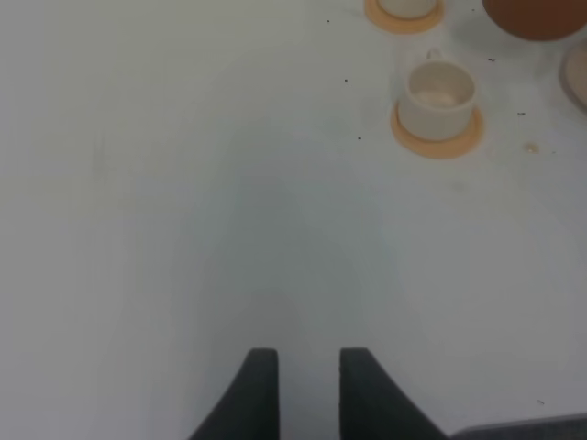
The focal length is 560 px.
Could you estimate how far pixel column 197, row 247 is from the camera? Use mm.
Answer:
326mm
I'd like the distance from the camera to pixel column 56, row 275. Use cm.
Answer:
32.4cm
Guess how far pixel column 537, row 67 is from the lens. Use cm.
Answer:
37.6cm
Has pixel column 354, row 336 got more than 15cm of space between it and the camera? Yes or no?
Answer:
yes
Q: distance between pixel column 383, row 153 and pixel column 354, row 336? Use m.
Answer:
0.119m
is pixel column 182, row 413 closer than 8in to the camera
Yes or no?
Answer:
no
